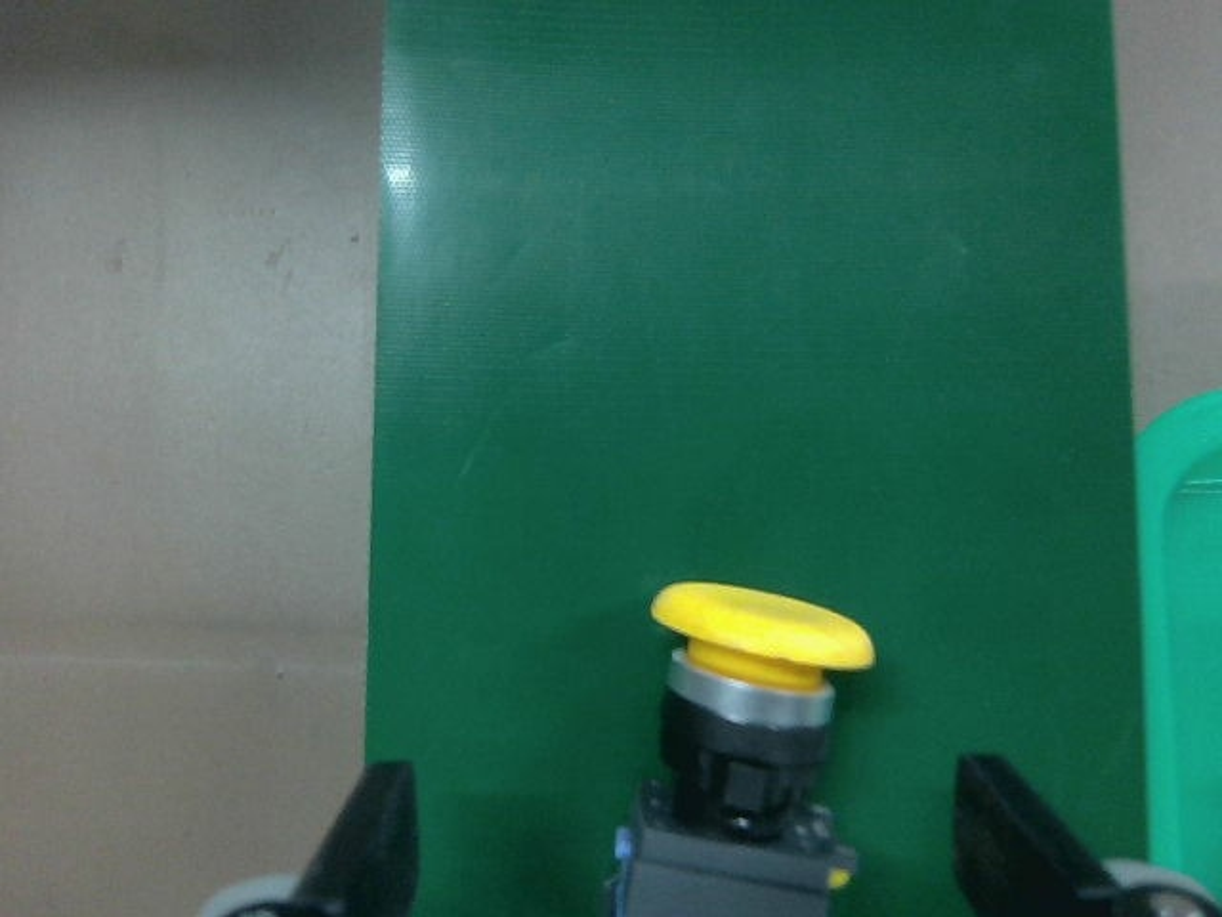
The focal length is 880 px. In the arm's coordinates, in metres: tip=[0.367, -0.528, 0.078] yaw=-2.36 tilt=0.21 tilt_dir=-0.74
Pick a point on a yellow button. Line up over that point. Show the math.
Yellow button: at (758, 660)
Where the gripper would land: (682, 784)
Error right in the image ≈ 0.012 m
Error up in the image ≈ 0.023 m
Image right, in the arm's axes = (cos(yaw), sin(yaw)) = (cos(-2.36), sin(-2.36)) = (-0.710, -0.704)
Image up, in the arm's axes = (-sin(yaw), cos(yaw)) = (0.704, -0.710)
Move = error right * image right + error up * image up = 0.012 * (-0.710, -0.704) + 0.023 * (0.704, -0.710) = (0.008, -0.025) m
New position = tip + move = (0.367, -0.528) + (0.008, -0.025) = (0.375, -0.553) m
Distance to move = sqrt(0.008^2 + (-0.025)^2) = 0.026 m
Lined up before moving (within 0.02 m)? 0.026 >= 0.02, so no
